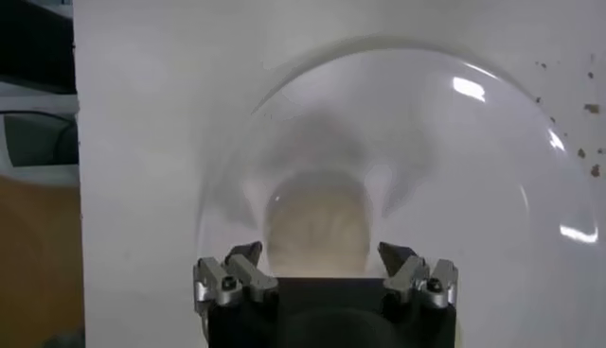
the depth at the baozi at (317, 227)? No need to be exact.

25 centimeters

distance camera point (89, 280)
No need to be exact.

24 centimeters

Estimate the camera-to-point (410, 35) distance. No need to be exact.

26 centimeters

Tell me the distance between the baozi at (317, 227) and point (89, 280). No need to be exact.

19 centimeters

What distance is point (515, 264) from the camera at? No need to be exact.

26 centimeters

